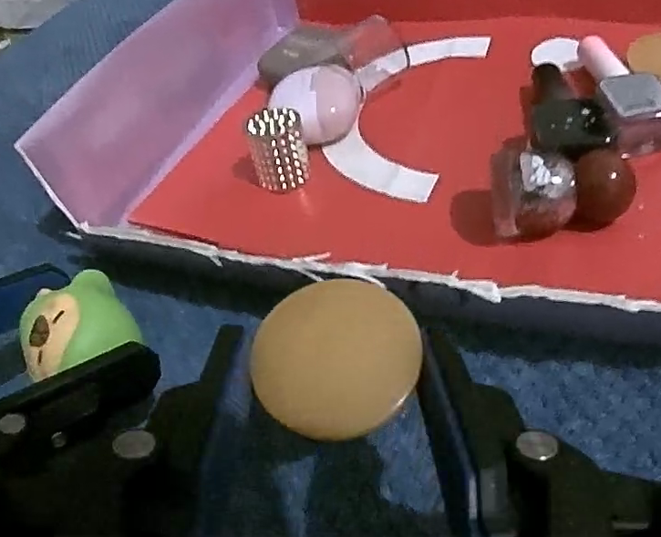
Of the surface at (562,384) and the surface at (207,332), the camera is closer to the surface at (562,384).
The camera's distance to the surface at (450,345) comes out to 11.3 cm.
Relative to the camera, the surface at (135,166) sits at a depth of 27.3 cm.
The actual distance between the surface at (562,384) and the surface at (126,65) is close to 24.6 cm.
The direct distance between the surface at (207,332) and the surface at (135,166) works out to 11.0 cm.
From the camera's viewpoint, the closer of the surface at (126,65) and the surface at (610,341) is the surface at (610,341).
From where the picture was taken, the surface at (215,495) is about 8.3 cm away.
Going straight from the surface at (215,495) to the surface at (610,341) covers 13.1 cm.
